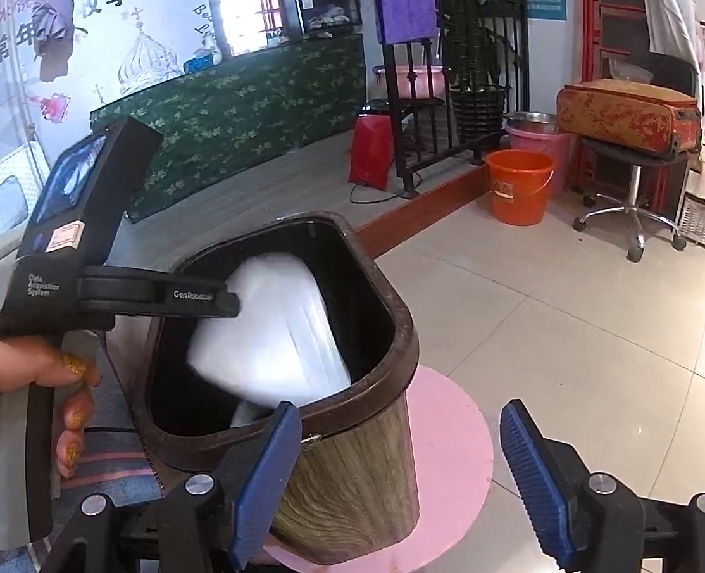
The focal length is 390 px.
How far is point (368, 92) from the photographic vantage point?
2.695 meters

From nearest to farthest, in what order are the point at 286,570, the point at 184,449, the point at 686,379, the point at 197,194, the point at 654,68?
the point at 184,449, the point at 286,570, the point at 686,379, the point at 654,68, the point at 197,194

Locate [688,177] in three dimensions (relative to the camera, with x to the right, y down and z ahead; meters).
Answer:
(1.306, -0.472, 1.077)

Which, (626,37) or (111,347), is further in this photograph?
(626,37)

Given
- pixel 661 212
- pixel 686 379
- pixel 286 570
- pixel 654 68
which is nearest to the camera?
pixel 286 570

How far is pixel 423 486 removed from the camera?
445mm

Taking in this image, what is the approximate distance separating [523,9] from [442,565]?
2.339m

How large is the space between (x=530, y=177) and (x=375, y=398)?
1.407m

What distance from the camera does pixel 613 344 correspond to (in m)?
0.906

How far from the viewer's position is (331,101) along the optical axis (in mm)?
2553

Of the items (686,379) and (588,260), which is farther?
(588,260)

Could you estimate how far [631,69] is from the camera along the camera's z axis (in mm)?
1059

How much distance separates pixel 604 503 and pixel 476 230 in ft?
5.104

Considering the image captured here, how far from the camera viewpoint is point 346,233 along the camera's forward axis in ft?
1.236

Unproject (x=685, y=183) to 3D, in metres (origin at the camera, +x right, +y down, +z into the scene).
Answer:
(1.317, -0.452, 1.105)

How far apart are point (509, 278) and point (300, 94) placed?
6.373 ft

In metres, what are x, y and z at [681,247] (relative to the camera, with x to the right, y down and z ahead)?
(1.322, -0.187, 1.162)

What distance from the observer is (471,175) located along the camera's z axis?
1.690m

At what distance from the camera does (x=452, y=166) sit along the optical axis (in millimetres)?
1739

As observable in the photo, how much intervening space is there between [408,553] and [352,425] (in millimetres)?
294

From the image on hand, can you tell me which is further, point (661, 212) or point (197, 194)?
point (197, 194)

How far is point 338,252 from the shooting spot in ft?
1.327

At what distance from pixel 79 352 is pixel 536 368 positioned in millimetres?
988
